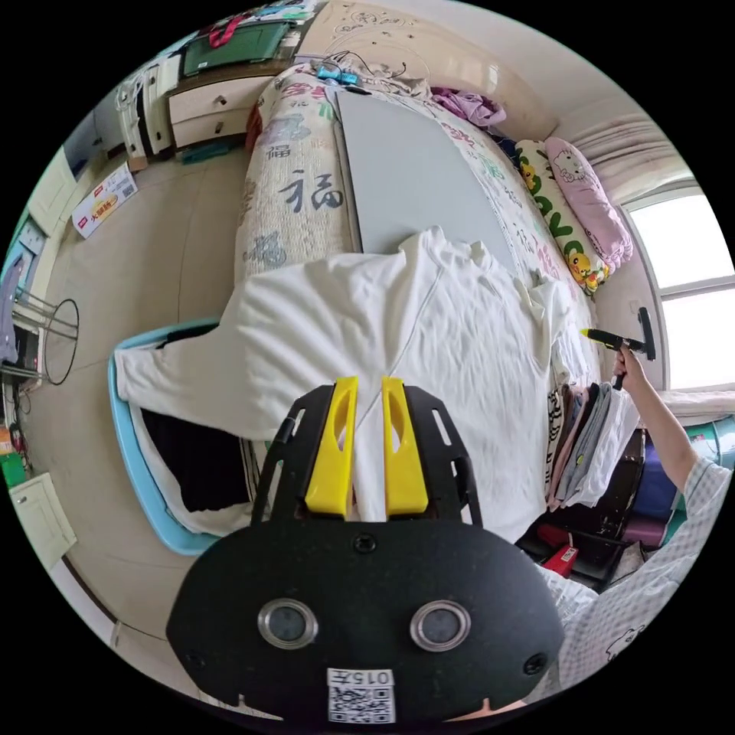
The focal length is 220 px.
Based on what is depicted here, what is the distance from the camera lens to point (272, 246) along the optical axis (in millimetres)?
266

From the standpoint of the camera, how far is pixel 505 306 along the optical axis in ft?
1.363

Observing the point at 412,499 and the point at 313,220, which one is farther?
the point at 313,220

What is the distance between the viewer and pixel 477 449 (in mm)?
345

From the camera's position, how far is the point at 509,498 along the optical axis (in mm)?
374

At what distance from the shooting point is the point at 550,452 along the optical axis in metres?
0.512

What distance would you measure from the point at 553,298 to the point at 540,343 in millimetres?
220

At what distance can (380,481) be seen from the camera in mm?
269

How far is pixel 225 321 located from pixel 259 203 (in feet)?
0.704

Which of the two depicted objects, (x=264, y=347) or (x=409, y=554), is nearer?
(x=409, y=554)

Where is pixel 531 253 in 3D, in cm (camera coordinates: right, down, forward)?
(58.1, -43.8, 57.5)

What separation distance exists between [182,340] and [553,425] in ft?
3.189

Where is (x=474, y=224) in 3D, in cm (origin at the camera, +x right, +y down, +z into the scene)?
(26.3, -38.3, 43.4)

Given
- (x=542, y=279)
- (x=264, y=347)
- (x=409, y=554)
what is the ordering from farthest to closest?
1. (x=542, y=279)
2. (x=264, y=347)
3. (x=409, y=554)

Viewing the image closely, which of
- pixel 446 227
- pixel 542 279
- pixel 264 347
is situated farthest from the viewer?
pixel 542 279

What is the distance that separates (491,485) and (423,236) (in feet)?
1.562

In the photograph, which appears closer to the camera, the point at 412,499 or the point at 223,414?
the point at 412,499

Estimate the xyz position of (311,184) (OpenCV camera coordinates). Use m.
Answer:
(-0.110, -0.345, 0.291)

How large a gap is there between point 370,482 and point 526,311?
54.6cm

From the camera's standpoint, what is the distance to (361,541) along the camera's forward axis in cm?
4.8

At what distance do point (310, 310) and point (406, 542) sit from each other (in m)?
0.270

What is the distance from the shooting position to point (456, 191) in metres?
0.429

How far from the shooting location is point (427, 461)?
74 millimetres
